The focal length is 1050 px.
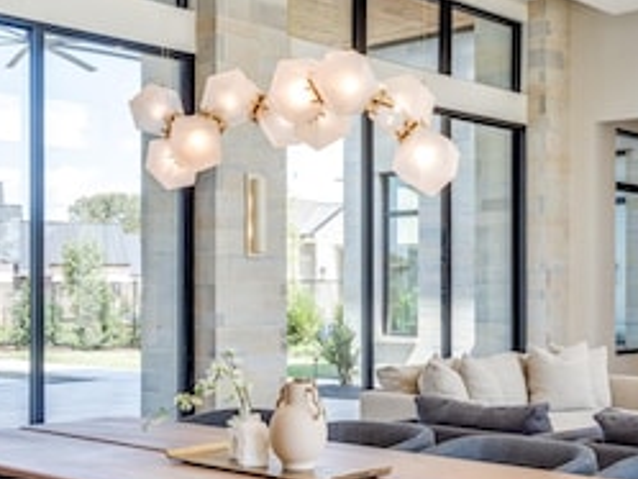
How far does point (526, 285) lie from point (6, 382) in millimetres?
5268

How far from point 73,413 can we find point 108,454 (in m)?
3.24

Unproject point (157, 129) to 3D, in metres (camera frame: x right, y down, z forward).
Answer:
(-0.63, -0.43, 4.23)

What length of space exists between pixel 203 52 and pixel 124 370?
2117mm

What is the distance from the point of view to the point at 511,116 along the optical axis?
9837mm

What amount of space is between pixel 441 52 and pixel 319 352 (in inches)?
118

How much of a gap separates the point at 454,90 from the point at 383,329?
7.27 ft

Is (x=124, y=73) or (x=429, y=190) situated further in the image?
(x=124, y=73)

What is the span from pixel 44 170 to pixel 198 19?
148 cm

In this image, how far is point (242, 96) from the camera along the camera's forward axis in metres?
4.00

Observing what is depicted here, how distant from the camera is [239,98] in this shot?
399 centimetres

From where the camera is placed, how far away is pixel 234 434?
318cm

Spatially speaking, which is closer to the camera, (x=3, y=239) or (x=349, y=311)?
(x=3, y=239)

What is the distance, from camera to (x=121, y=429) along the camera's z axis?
4.01 meters

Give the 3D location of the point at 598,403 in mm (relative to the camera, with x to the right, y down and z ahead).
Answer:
(1965, 1153, 7254)

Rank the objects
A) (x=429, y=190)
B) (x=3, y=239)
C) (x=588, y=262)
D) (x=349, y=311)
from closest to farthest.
(x=429, y=190) < (x=3, y=239) < (x=349, y=311) < (x=588, y=262)

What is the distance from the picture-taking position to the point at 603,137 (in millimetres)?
10117

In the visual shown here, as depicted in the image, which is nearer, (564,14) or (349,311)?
(349,311)

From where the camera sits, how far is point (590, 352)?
753 cm

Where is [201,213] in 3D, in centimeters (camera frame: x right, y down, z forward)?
(-76, -16, 697)

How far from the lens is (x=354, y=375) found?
8.41 meters

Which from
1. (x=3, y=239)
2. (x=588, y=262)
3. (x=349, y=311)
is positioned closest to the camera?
(x=3, y=239)

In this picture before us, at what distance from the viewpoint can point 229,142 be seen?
275 inches
